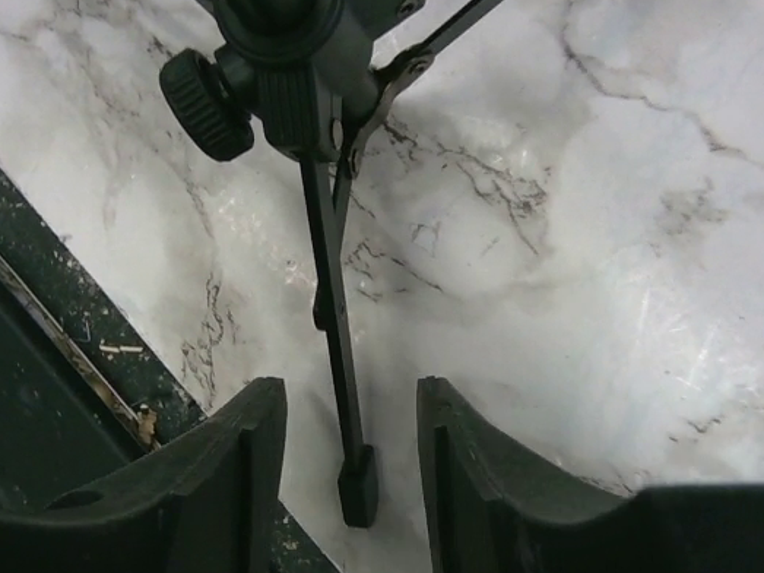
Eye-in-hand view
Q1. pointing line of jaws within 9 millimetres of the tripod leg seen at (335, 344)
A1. No

